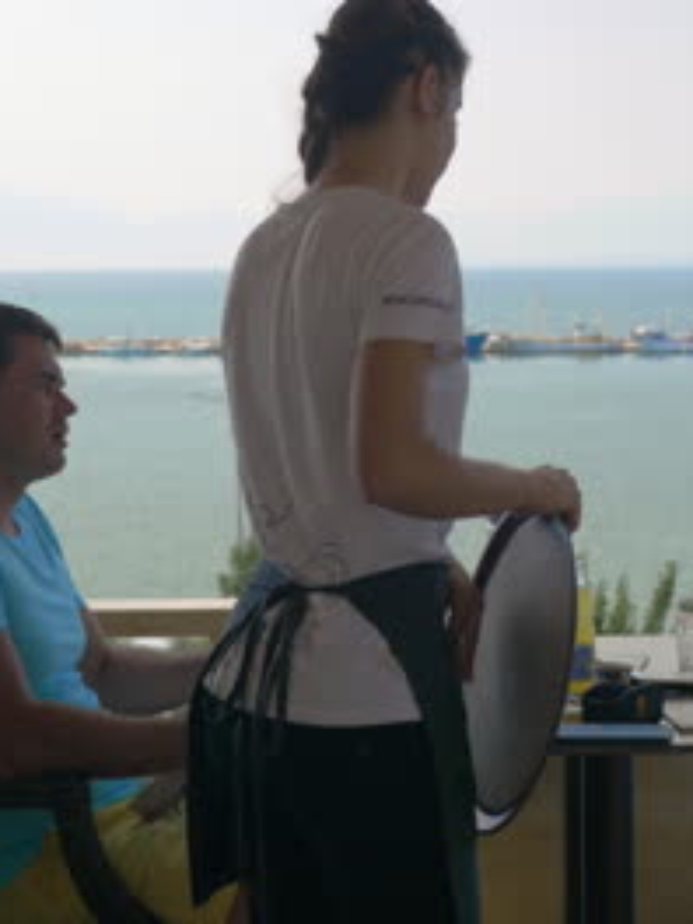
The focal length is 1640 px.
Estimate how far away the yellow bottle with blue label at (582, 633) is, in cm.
240.8
